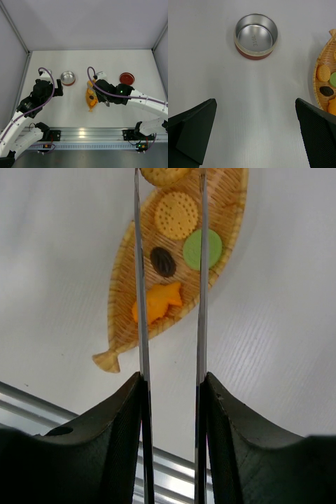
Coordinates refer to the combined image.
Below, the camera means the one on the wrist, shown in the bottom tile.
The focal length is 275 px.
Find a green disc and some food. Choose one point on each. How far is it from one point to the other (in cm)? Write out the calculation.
Green disc: pixel (214, 248), depth: about 28.5 cm
Food: pixel (176, 214), depth: about 28.3 cm
Difference across the image: about 5.3 cm
Depth difference = 28.5 - 28.3 = 0.2 cm
Distance = sqrt(difference across the image^2 + depth difference^2) = sqrt(5.3^2 + 0.2^2) = 5.3 cm
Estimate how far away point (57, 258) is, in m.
0.316
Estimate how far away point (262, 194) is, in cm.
30.6
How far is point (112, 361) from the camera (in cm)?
27.5
